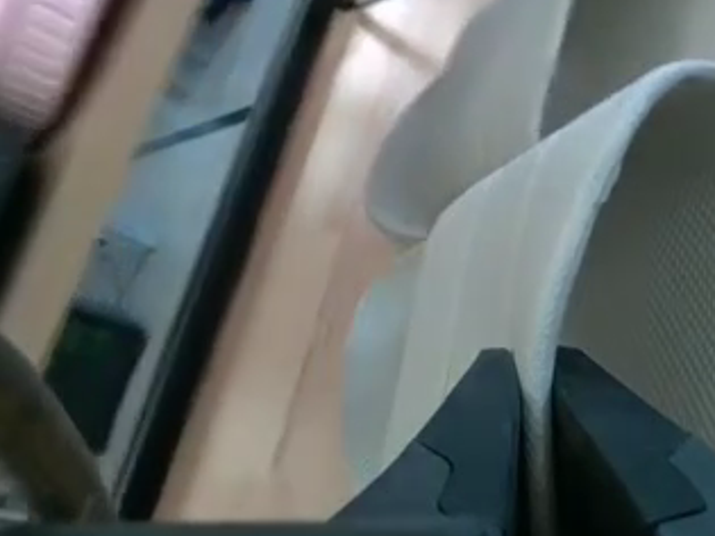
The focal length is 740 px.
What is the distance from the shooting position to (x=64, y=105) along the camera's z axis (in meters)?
0.193

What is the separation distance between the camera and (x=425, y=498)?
6.3 centimetres

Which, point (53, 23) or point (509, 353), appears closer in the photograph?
point (509, 353)

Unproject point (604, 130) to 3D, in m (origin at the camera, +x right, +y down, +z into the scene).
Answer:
(0.034, -0.019, 0.098)

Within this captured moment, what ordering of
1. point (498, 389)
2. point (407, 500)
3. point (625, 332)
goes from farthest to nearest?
1. point (625, 332)
2. point (498, 389)
3. point (407, 500)

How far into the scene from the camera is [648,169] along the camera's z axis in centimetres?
12.3

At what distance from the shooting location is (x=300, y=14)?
467 millimetres

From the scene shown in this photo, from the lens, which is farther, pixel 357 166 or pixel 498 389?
pixel 357 166

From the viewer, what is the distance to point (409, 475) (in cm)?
6.8

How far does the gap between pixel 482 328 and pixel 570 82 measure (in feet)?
0.389

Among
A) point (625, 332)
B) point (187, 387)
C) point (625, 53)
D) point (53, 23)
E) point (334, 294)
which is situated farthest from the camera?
point (187, 387)

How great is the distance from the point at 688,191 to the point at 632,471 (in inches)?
2.89

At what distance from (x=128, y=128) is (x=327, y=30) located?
312mm

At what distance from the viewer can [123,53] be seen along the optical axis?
0.187 m

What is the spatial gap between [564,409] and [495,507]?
0.082 ft

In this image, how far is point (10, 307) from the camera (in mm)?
174

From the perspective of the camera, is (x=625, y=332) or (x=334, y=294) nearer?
(x=625, y=332)

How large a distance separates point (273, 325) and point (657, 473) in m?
0.334

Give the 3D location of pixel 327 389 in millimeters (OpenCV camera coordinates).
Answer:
(-12, 53, 330)

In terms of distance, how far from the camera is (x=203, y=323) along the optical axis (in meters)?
0.431

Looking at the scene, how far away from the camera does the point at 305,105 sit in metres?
0.463

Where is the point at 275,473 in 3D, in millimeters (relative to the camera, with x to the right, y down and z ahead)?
(-35, 91, 337)

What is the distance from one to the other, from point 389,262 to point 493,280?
0.216 meters
